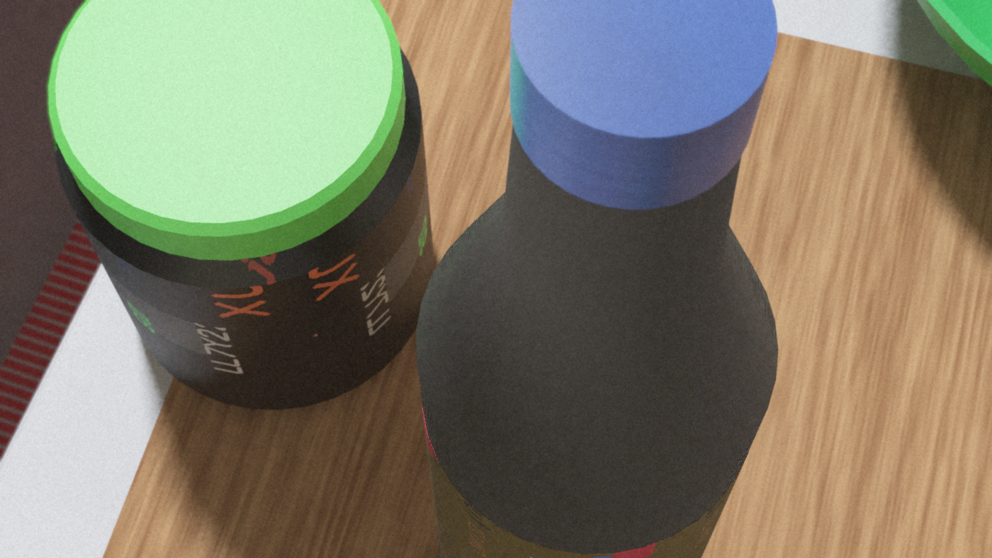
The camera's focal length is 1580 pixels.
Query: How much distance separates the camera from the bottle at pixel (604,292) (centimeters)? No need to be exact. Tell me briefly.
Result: Depth: 21 cm.
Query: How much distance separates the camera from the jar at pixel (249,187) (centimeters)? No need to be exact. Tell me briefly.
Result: Depth: 32 cm.
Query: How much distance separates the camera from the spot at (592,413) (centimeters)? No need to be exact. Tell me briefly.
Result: Depth: 23 cm.
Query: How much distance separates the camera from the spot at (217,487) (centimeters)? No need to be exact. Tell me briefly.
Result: Depth: 40 cm.
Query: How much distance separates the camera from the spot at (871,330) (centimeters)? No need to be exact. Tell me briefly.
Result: Depth: 41 cm.
